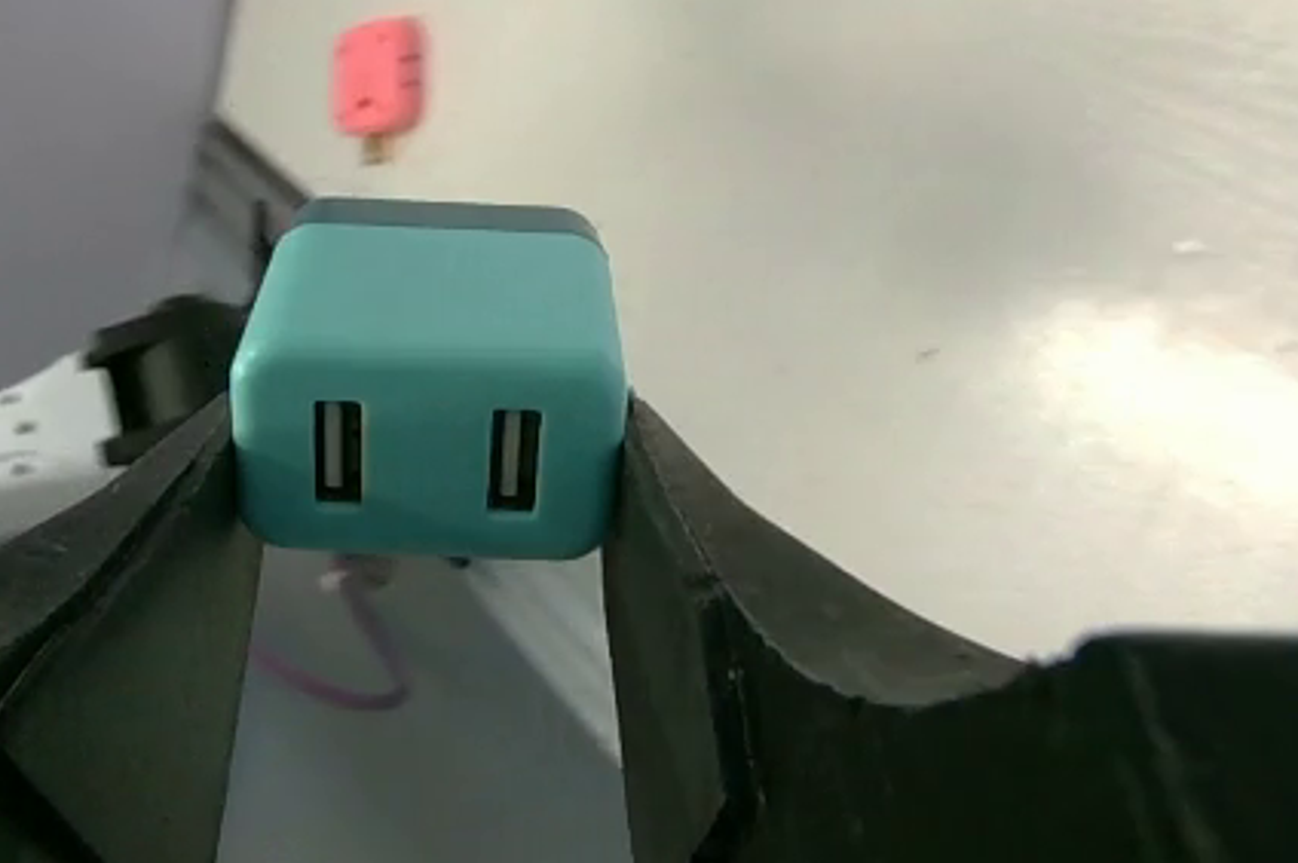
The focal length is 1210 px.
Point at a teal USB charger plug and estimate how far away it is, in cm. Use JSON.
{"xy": [427, 371], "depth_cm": 12.0}
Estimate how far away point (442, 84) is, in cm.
59.3
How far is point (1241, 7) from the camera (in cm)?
29.8
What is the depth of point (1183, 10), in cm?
30.9
